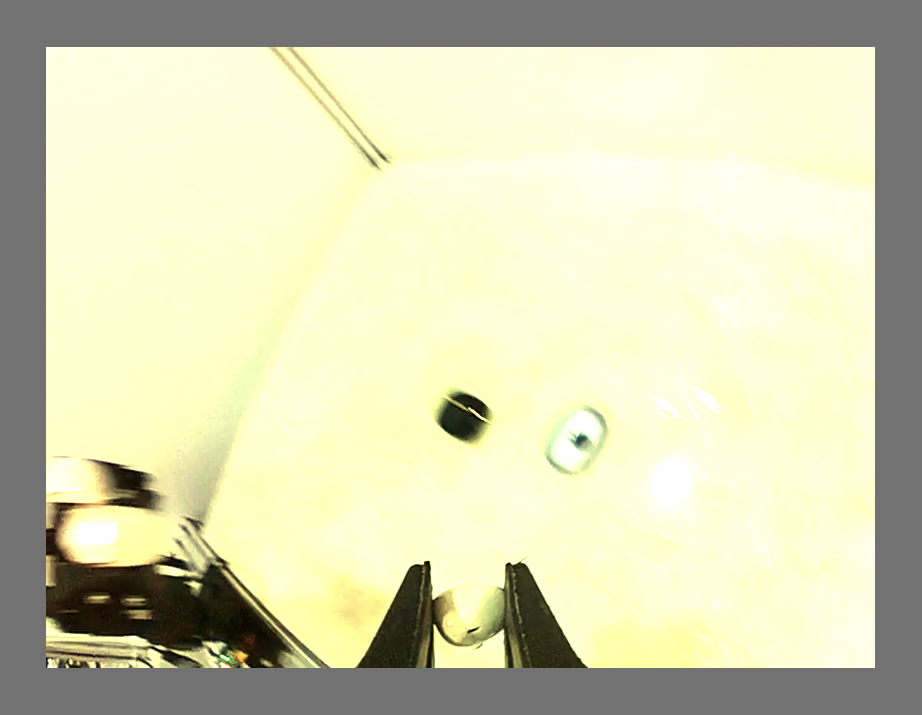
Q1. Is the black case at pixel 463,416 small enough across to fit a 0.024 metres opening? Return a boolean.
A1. False

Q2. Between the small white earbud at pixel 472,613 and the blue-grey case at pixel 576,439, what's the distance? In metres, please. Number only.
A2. 0.300

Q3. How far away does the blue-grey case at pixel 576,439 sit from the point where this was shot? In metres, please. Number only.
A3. 0.370

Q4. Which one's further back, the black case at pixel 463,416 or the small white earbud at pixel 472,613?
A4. black case

